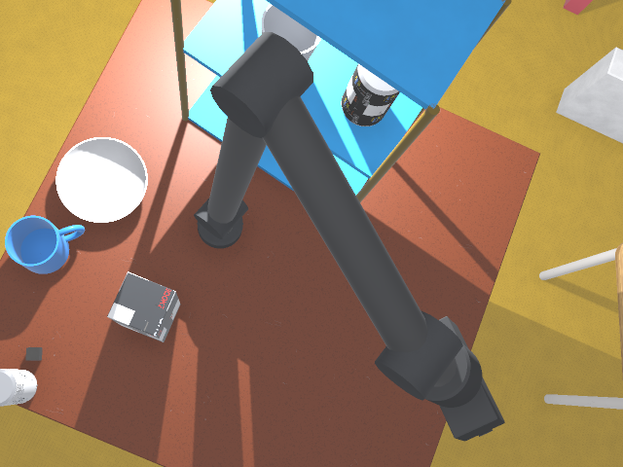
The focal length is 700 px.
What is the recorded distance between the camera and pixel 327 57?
1.012m

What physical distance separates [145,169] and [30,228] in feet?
0.682

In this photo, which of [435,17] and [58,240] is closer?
[435,17]

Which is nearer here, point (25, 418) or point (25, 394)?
point (25, 394)

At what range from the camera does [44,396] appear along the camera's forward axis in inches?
44.33

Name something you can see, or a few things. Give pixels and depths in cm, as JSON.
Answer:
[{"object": "bowl", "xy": [101, 179], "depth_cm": 120.5}, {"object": "can", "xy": [6, 387], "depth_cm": 99.6}, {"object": "mug", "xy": [40, 243], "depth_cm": 116.9}, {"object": "box", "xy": [145, 306], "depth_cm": 99.5}]

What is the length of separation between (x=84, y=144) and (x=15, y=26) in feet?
3.925

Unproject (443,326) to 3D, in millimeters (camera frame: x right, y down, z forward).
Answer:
(123, 87, 657)

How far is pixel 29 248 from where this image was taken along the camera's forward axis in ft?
3.821

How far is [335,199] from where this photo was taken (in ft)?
1.957

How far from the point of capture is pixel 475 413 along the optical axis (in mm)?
780

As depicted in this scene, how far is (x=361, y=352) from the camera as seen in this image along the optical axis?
1.213 meters

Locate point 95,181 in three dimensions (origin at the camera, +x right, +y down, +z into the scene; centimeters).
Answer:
(-36.9, -8.9, 120.2)

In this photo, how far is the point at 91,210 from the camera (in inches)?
46.65

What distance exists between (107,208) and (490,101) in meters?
1.518

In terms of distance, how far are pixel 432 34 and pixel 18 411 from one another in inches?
65.30

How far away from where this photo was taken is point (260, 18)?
1009 millimetres

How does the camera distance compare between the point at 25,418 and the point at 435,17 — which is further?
the point at 25,418
